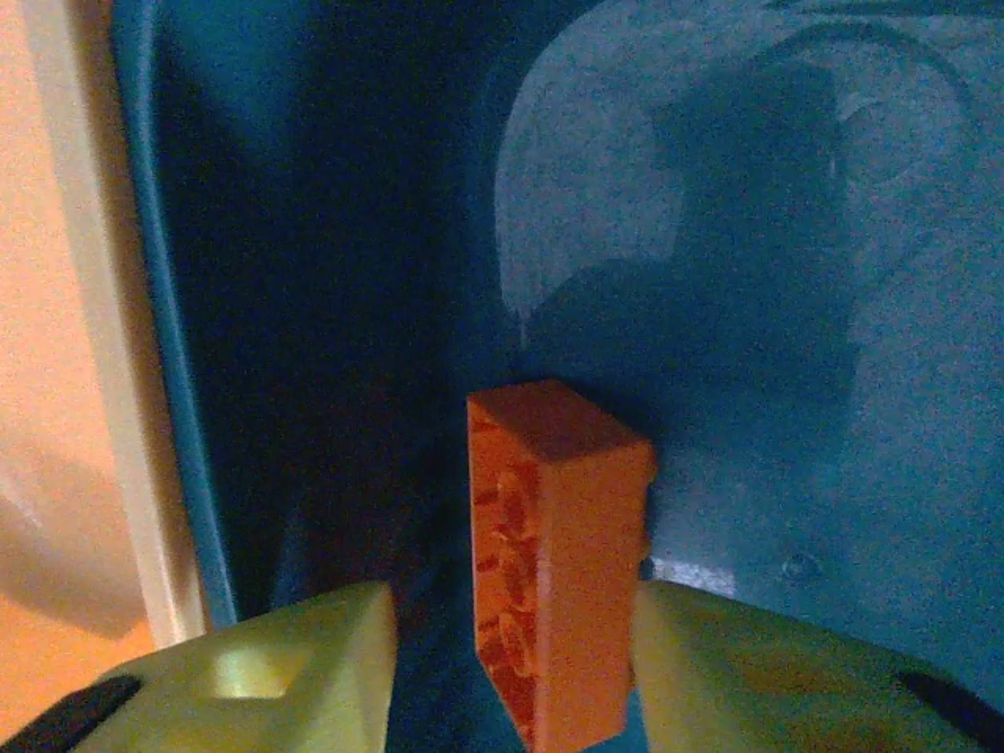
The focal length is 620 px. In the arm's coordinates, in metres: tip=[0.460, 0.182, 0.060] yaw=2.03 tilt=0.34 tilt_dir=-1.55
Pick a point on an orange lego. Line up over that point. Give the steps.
Orange lego: at (562, 534)
Where the gripper would land: (528, 578)
Error right in the picture ≈ 0.005 m
Error up in the picture ≈ 0.009 m
Picture right, in the arm's axes = (cos(yaw), sin(yaw)) = (cos(2.03), sin(2.03)) = (-0.443, 0.896)
Picture up, in the arm's axes = (-sin(yaw), cos(yaw)) = (-0.896, -0.443)
Move = error right * picture right + error up * picture up = 0.005 * (-0.443, 0.896) + 0.009 * (-0.896, -0.443) = (-0.010, 0.000) m
Target = tip + move = (0.460, 0.182) + (-0.010, 0.000) = (0.450, 0.182) m
Length of the move = sqrt((-0.010)^2 + 0.000^2) = 0.010 m
Lined up before moving (within 0.02 m)? 0.010 < 0.02, so yes
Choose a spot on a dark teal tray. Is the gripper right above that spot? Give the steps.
Dark teal tray: at (785, 281)
Where the gripper would land: (528, 578)
Error right in the picture ≈ 0.036 m
Error up in the picture ≈ 0.044 m
Picture right, in the arm's axes = (cos(yaw), sin(yaw)) = (cos(2.03), sin(2.03)) = (-0.443, 0.896)
Picture up, in the arm's axes = (-sin(yaw), cos(yaw)) = (-0.896, -0.443)
Move = error right * picture right + error up * picture up = 0.036 * (-0.443, 0.896) + 0.044 * (-0.896, -0.443) = (-0.055, 0.013) m
Target = tip + move = (0.460, 0.182) + (-0.055, 0.013) = (0.405, 0.195) m
Length of the move = sqrt((-0.055)^2 + 0.013^2) = 0.057 m
Lined up (within 0.02 m)? 0.057 >= 0.02, so no
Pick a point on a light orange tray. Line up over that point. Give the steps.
Light orange tray: at (40, 392)
Where the gripper would land: (528, 578)
Error right in the picture ≈ -0.156 m
Error up in the picture ≈ 0.005 m
Picture right, in the arm's axes = (cos(yaw), sin(yaw)) = (cos(2.03), sin(2.03)) = (-0.443, 0.896)
Picture up, in the arm's axes = (-sin(yaw), cos(yaw)) = (-0.896, -0.443)
Move = error right * picture right + error up * picture up = -0.156 * (-0.443, 0.896) + 0.005 * (-0.896, -0.443) = (0.065, -0.142) m
Target = tip + move = (0.460, 0.182) + (0.065, -0.142) = (0.525, 0.040) m
Length of the move = sqrt(0.065^2 + (-0.142)^2) = 0.156 m
Lined up before moving (within 0.02 m)? 0.156 >= 0.02, so no
